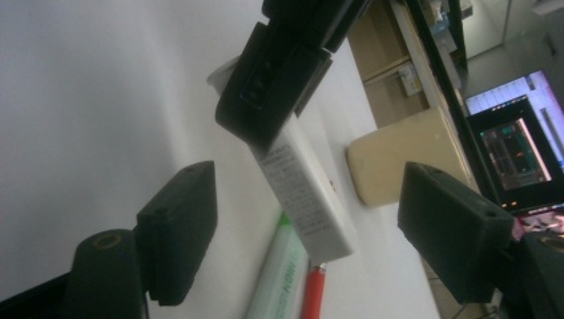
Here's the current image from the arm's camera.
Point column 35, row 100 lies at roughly 10.7 centimetres from the camera.
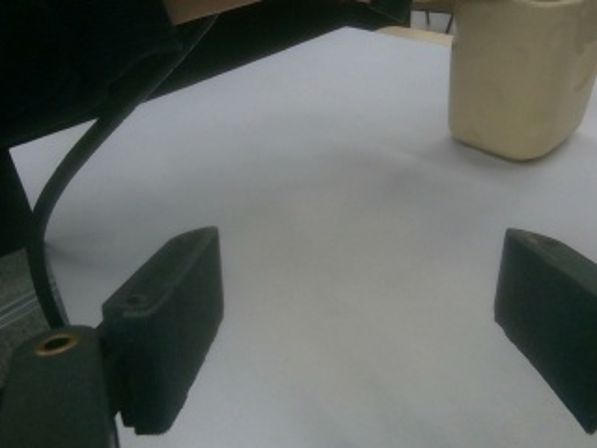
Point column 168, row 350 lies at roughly 7.2 centimetres from the camera.
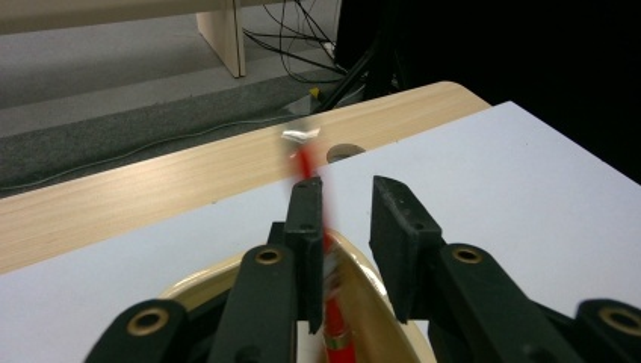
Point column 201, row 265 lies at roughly 24.1 centimetres from the camera.
